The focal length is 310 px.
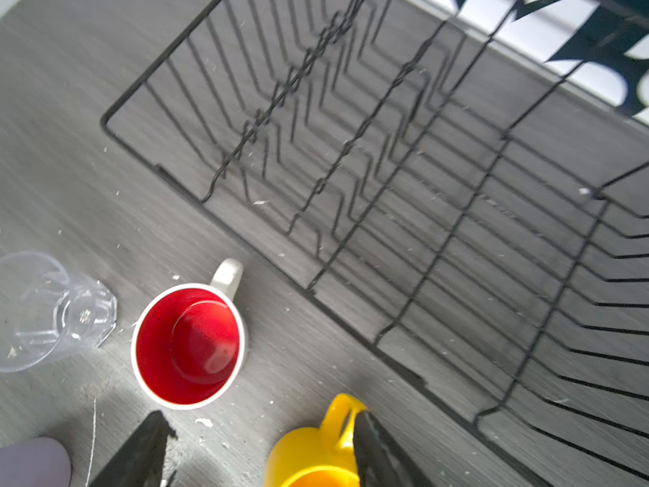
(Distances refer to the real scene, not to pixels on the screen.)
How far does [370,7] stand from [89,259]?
1.480 feet

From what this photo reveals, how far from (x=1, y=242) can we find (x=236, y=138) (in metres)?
0.282

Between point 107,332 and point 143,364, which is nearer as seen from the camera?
point 143,364

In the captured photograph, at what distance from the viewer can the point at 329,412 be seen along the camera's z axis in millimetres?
269

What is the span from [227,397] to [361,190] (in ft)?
0.797

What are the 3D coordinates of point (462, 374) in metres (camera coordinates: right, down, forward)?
(0.126, 0.117, 0.317)

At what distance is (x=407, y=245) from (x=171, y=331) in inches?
9.92

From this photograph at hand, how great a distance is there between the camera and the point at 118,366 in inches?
10.31

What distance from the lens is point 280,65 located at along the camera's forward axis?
1.238 ft

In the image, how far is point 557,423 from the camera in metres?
0.326

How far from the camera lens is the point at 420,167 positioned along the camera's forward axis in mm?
370

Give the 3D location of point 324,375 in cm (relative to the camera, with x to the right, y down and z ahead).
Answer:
(-0.2, 12.0, 29.6)

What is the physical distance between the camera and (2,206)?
0.275 metres

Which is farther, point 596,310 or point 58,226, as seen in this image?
point 596,310

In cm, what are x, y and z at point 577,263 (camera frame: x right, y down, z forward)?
(24.9, 2.0, 36.9)

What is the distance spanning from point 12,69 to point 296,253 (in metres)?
0.421

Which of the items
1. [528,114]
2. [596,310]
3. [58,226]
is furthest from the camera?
[528,114]

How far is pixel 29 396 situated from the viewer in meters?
0.239

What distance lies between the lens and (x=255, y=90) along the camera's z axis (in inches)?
14.27

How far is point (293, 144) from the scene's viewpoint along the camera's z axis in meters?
0.351

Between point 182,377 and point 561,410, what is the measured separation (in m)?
0.353

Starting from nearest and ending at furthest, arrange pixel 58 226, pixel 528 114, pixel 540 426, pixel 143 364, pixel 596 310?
1. pixel 143 364
2. pixel 58 226
3. pixel 540 426
4. pixel 596 310
5. pixel 528 114

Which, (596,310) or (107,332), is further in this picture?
(596,310)
